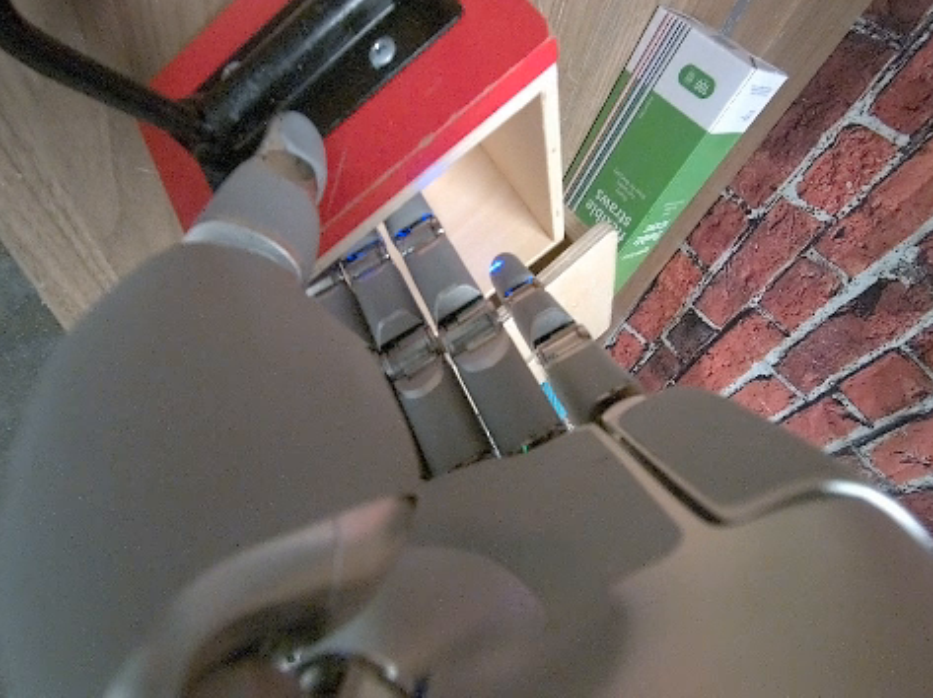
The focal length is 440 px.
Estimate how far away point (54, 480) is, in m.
0.04
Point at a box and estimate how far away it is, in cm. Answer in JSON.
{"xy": [693, 89], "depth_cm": 28.2}
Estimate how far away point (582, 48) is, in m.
0.27
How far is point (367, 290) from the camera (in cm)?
13.7
